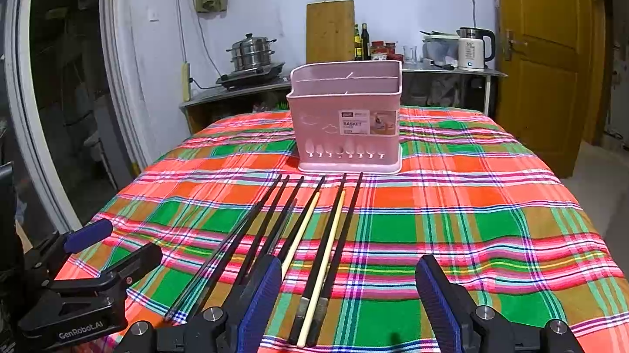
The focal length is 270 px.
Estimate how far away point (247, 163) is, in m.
0.402
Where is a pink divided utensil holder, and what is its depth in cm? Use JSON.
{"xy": [344, 106], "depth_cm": 31.3}
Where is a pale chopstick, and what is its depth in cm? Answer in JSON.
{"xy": [334, 224], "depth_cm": 26.6}
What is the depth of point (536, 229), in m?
0.223
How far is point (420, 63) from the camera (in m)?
1.427
